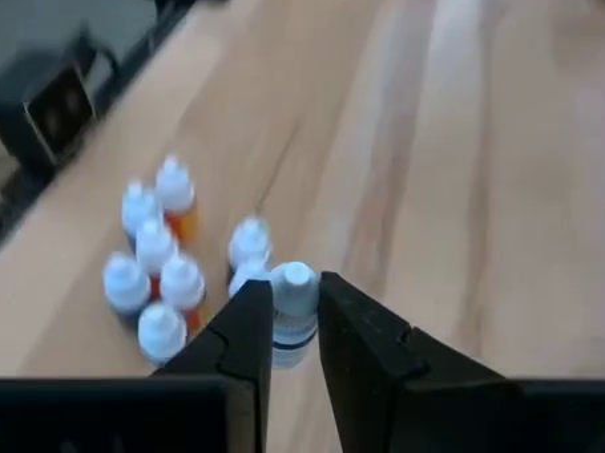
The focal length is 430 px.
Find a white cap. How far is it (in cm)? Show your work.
Pixel: (162, 327)
Edge pixels: (142, 350), (178, 313)
Size in pixels = sqrt((178 - 142)^2 + (350 - 313)^2) = 52 px
Actual size ≈ 1.9 cm
Depth = focal length * actual size / size in pixels = 430 * 1.9 / 52 = 15.7 cm
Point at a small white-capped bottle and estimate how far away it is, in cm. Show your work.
Pixel: (124, 278)
Edge pixels: (104, 290), (149, 290)
Size in pixels = 149 - 104 = 45 px
Actual size ≈ 1.7 cm
Depth = focal length * actual size / size in pixels = 430 * 1.7 / 45 = 16.2 cm
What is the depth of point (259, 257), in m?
0.175
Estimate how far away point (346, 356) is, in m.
0.080
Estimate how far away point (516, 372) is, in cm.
19.0
